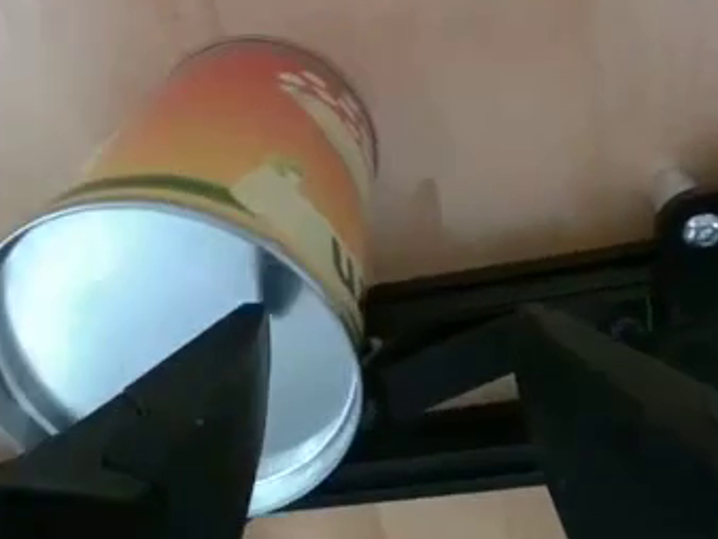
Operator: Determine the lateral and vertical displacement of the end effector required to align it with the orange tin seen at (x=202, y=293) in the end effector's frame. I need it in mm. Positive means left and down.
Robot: [+34, -3]
